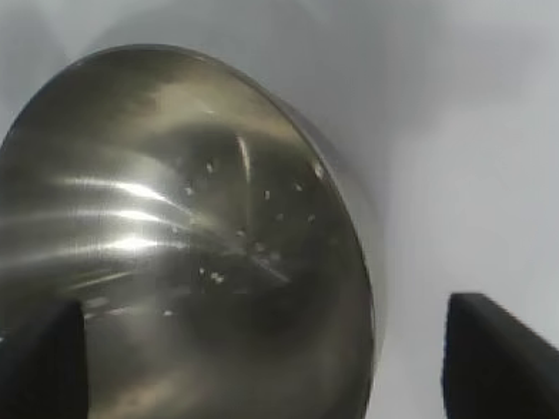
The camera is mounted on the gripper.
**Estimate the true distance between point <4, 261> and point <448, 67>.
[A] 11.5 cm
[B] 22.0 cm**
B

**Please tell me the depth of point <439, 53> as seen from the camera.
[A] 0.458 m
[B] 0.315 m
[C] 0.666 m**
B

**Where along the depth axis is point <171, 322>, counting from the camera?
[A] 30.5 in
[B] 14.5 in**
B

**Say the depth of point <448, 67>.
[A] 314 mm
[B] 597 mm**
A

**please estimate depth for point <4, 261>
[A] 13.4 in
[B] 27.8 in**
A

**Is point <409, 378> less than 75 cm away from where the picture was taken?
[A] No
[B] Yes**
B

